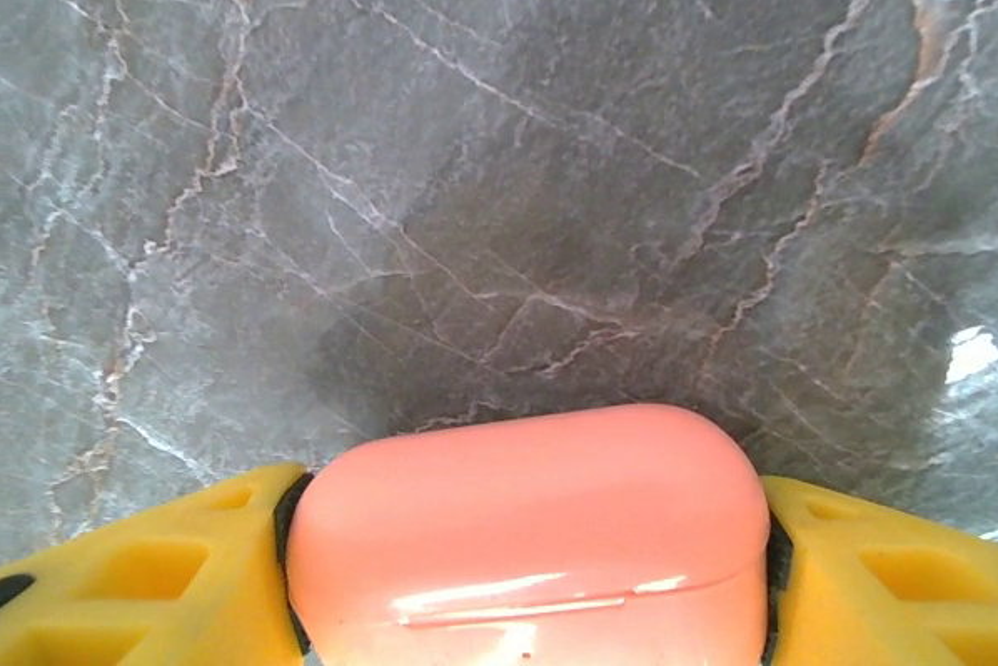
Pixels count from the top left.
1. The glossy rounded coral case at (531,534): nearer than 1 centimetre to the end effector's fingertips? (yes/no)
No
